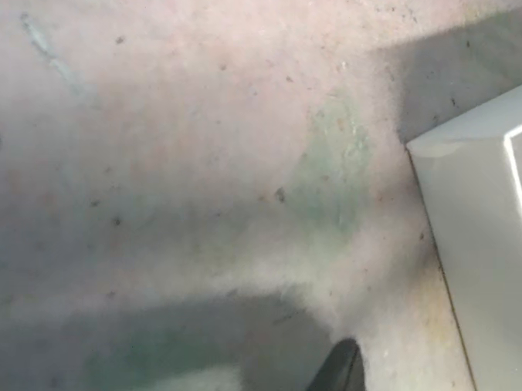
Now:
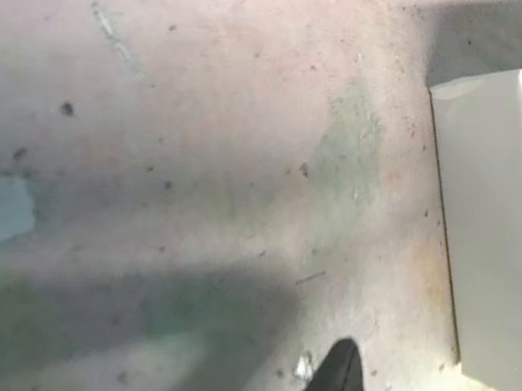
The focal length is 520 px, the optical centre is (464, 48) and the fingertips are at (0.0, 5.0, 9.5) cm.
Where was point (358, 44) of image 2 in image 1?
[341, 50]
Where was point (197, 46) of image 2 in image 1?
[151, 60]
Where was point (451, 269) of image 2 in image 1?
[451, 296]
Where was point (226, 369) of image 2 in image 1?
out of view
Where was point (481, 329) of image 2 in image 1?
[485, 369]
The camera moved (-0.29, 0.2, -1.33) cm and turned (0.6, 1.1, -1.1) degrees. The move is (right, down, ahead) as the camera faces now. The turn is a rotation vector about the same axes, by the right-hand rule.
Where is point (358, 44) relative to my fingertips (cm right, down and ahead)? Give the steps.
Same point in image 1: (341, 50)
Lens distortion: small
Without the rotation = (341, 50) rotated by (-0.6, -1.1, 1.1) degrees = (330, 53)
Disparity in x = 330 - 358 = -28 px
Pixels from centre = 330 - 464 = -134 px
Depth = (focal length * move right - pixels from centre * move ahead) / disparity = (520 * (-0.29) - (-134) * (-1.33)) / (-28) = (-150.8 - 178.22) / (-28) = -329.02 / (-28) = 11.8 cm
Right of the camera = (x - centre x) * depth / focal length = (358 - 464) * 11.8 / 520 = -2.4 cm
Down from the camera = (y - centre y) * depth / focal length = (44 - 48) * 11.8 / 520 = -0.1 cm
From the fingertips = (right, down, depth) - fingertips = (-2.4, -0.1, 11.8) - (0.0, 5.0, 9.5) = (-2.4, -5.1, 2.3) cm
Is that point where the fingertips would close? no
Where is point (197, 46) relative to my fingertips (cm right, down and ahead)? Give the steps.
Same point in image 1: (151, 60)
Lens distortion: small
Without the rotation = (151, 60) rotated by (-0.6, -1.1, 1.1) degrees = (137, 59)
Disparity in x = 137 - 197 = -60 px
Pixels from centre = 137 - 464 = -327 px
Depth = (focal length * move right - pixels from centre * move ahead) / disparity = (520 * (-0.29) - (-327) * (-1.33)) / (-60) = (-150.8 - 434.91) / (-60) = -585.71 / (-60) = 9.8 cm
Right of the camera = (x - centre x) * depth / focal length = (197 - 464) * 9.8 / 520 = -5.0 cm
Down from the camera = (y - centre y) * depth / focal length = (46 - 48) * 9.8 / 520 = 0.0 cm
From the fingertips = (right, down, depth) - fingertips = (-5.0, 0.0, 9.8) - (0.0, 5.0, 9.5) = (-5.0, -5.0, 0.3) cm
Is that point where the fingertips would close? no
